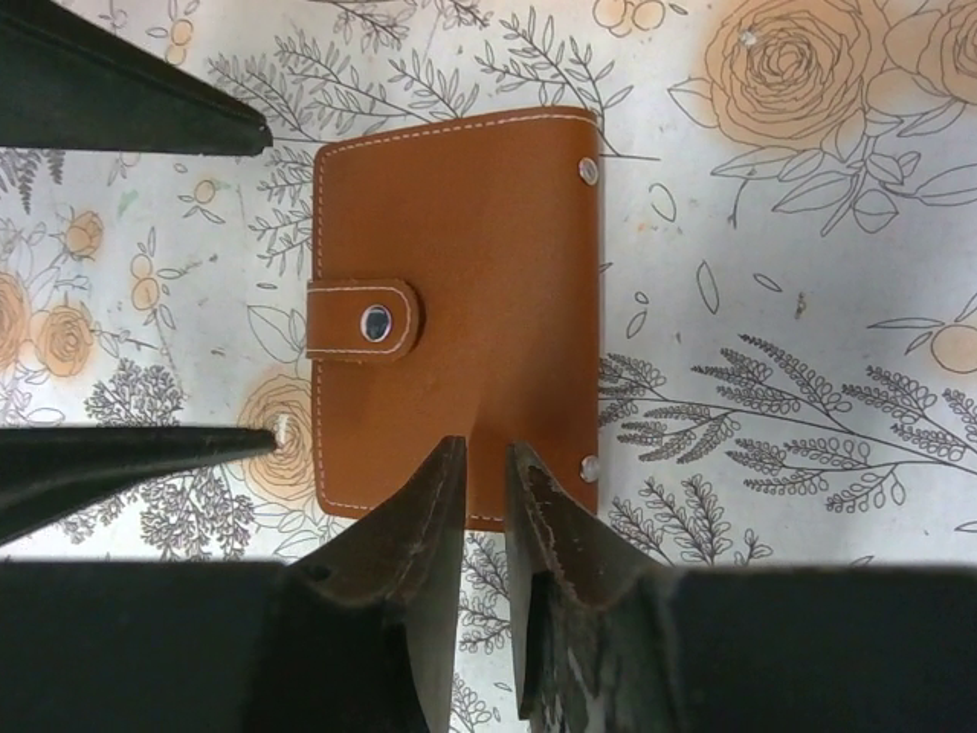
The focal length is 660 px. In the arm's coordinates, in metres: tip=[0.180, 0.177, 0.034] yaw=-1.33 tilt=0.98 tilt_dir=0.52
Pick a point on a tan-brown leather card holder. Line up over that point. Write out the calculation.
Tan-brown leather card holder: at (451, 298)
Where the gripper would land: (527, 447)
Offset right in the image ≈ -0.015 m
Offset up in the image ≈ 0.038 m
Image right, in the arm's axes = (cos(yaw), sin(yaw)) = (cos(-1.33), sin(-1.33)) = (0.238, -0.971)
Image up, in the arm's axes = (-sin(yaw), cos(yaw)) = (0.971, 0.238)
Move = offset right × image right + offset up × image up = -0.015 × (0.238, -0.971) + 0.038 × (0.971, 0.238) = (0.033, 0.024) m
Target = tip + move = (0.180, 0.177) + (0.033, 0.024) = (0.213, 0.201) m
Length of the move = √(0.033² + 0.024²) = 0.041 m
Lined up before moving (within 0.02 m)? 0.041 ≥ 0.02, so no
